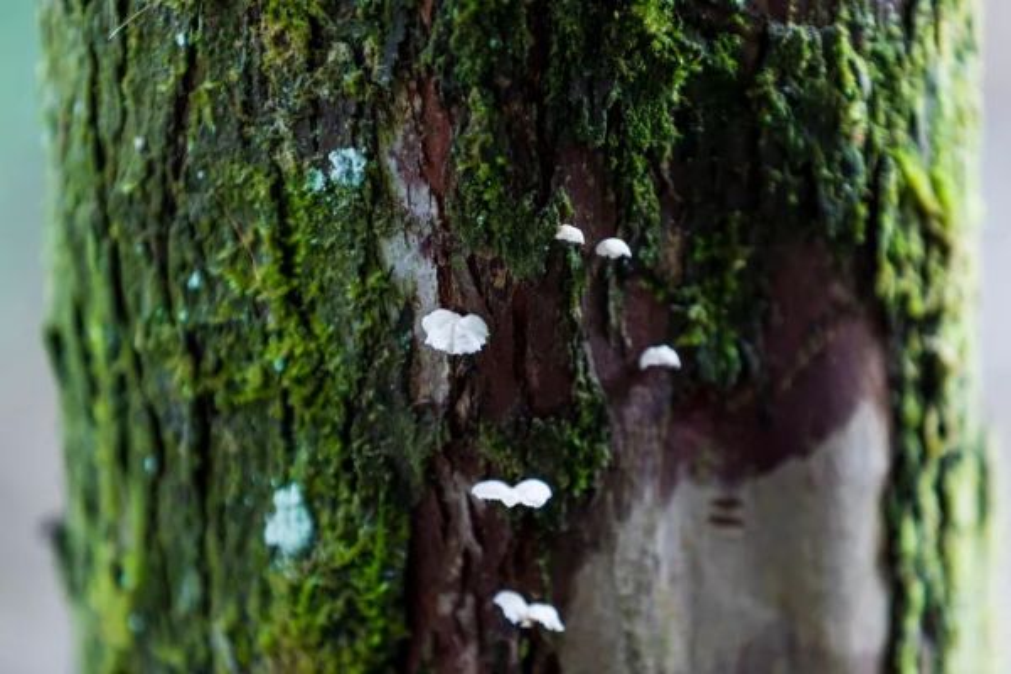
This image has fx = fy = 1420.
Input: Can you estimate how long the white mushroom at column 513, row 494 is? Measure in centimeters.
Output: I'd say 1.9 cm.
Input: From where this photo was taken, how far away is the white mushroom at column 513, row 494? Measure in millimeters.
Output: Depth: 339 mm.
